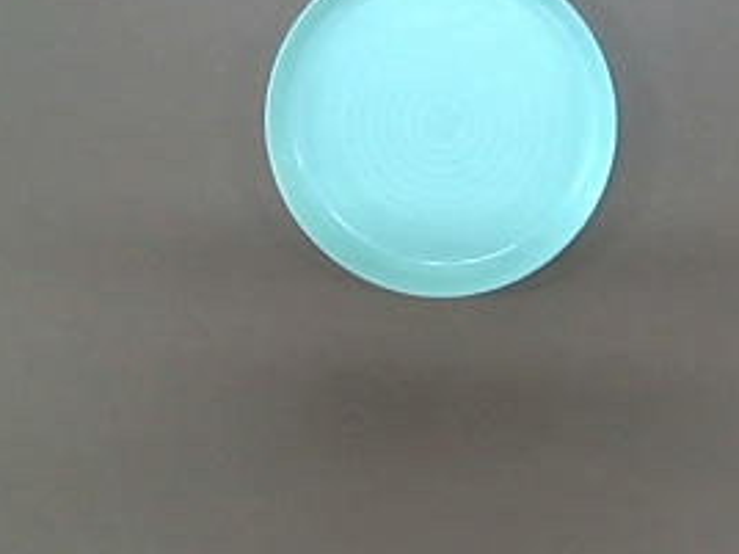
Pixel (726, 301) has a depth from the camera of 56.9 cm.
Between pixel (563, 26) and pixel (6, 290), the one that comes first in depth is pixel (563, 26).
From the lens, pixel (489, 348) is about 59.4 cm away.
